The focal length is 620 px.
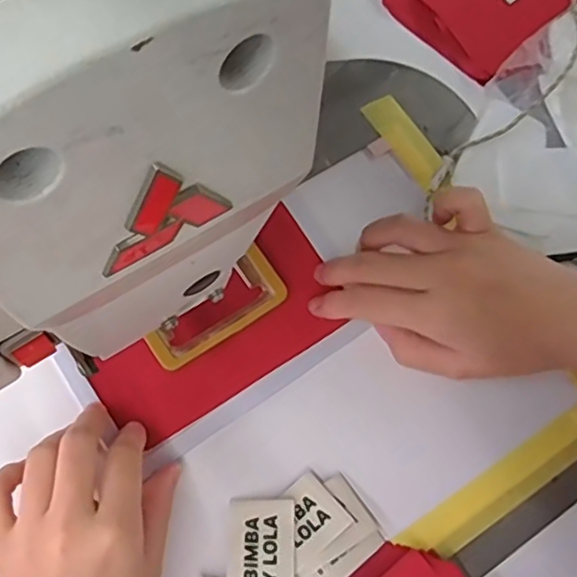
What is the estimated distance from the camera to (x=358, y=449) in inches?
13.46

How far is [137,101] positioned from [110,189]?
0.93 inches

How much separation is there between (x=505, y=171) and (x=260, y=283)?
0.580ft

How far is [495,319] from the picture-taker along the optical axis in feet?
1.04

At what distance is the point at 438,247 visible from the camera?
32.3 centimetres

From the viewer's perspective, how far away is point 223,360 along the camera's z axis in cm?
35.0

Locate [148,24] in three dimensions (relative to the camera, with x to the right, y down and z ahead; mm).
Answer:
(-24, -45, 106)

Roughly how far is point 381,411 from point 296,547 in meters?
0.09

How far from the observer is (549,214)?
0.40 metres

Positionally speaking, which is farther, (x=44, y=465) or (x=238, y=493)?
(x=238, y=493)

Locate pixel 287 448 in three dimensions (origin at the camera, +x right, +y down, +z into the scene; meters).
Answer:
(-0.002, 0.089, 0.339)

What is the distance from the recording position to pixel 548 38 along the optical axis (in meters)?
0.42

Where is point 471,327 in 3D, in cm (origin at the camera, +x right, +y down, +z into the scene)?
(9.0, 2.0, 31.9)

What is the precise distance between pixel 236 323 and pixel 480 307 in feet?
0.41

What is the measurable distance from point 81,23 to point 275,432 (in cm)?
26.8

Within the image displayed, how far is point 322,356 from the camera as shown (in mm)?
349

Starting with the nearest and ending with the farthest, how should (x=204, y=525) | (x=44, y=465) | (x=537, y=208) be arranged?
(x=44, y=465), (x=204, y=525), (x=537, y=208)

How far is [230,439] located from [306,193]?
15.7 cm

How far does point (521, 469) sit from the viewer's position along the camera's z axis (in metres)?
0.36

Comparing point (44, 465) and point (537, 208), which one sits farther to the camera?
point (537, 208)

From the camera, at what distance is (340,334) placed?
0.35 m

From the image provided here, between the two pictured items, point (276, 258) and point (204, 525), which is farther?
point (276, 258)

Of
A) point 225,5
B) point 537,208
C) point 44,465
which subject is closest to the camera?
point 225,5
